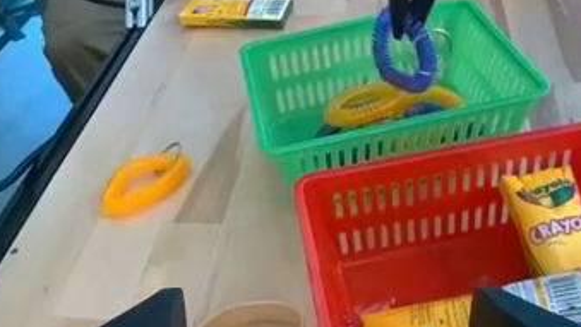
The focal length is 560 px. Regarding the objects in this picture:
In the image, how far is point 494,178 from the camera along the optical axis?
0.271m

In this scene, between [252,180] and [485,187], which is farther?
[252,180]

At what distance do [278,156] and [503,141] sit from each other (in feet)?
0.352

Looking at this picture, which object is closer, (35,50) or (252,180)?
(252,180)

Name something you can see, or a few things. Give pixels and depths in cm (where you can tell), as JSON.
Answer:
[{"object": "coiled purple ring", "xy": [405, 55]}, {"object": "crayon packets", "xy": [547, 230], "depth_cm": 24.2}]

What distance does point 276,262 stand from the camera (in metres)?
0.299

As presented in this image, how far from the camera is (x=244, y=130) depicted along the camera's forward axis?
1.276ft

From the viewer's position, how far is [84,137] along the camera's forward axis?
1.348 feet

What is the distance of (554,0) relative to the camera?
459 mm

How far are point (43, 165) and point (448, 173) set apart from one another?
282 millimetres

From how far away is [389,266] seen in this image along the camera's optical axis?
28.3 centimetres

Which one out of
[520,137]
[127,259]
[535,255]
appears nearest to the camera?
[535,255]

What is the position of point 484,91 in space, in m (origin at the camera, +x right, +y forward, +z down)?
(0.120, 0.350, -0.044)

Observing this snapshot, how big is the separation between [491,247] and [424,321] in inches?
2.94

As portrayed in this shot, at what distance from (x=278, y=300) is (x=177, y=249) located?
0.072 metres

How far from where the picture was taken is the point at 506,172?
268 mm

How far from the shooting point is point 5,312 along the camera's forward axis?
11.77 inches

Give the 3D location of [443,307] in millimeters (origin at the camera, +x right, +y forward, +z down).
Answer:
(64, 231, 61)
